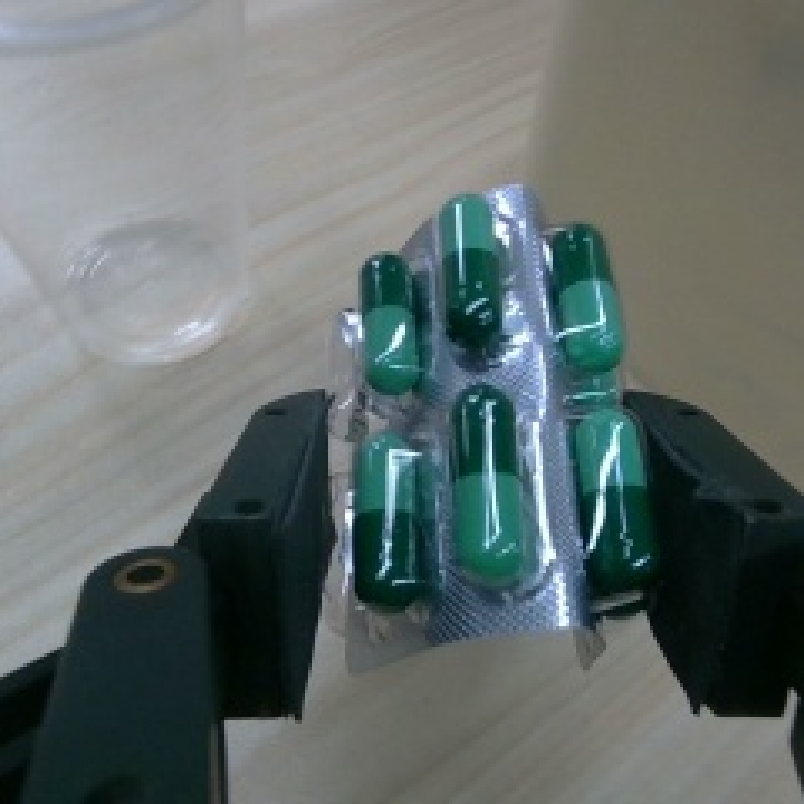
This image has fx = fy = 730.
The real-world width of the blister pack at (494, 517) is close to 4 cm.
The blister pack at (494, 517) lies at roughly 8 cm from the camera.
